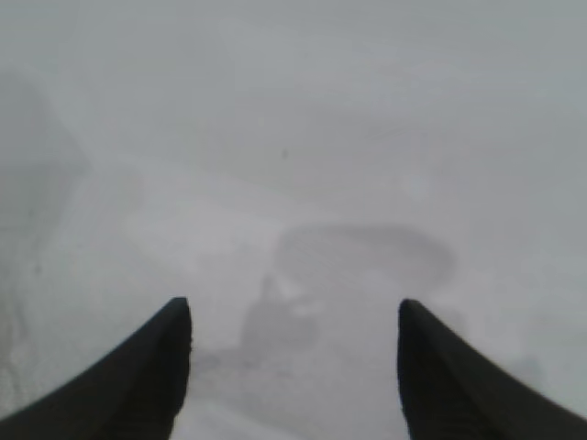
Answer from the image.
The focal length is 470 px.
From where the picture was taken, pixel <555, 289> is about 0.220 meters away.
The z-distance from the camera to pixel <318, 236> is 0.241 meters.
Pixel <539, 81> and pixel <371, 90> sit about 0.084 meters from each other.
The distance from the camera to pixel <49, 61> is 0.288 meters.
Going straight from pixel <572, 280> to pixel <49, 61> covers 0.310 meters.
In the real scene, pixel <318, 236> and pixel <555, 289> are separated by 0.113 meters, point to point.
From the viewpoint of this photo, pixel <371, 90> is 0.253 meters away.
